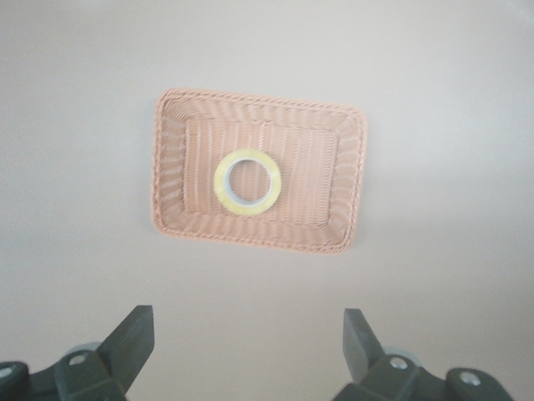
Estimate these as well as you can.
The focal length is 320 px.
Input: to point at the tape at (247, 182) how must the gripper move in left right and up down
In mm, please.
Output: Just 32 millimetres left and 64 millimetres up.
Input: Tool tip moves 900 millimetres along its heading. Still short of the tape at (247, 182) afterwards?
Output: no
